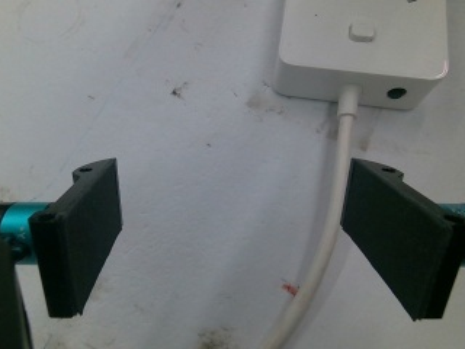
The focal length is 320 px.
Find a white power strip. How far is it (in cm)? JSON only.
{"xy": [369, 44], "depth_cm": 16.9}
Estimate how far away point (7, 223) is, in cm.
7.8
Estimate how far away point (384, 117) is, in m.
0.185
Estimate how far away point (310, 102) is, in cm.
19.4
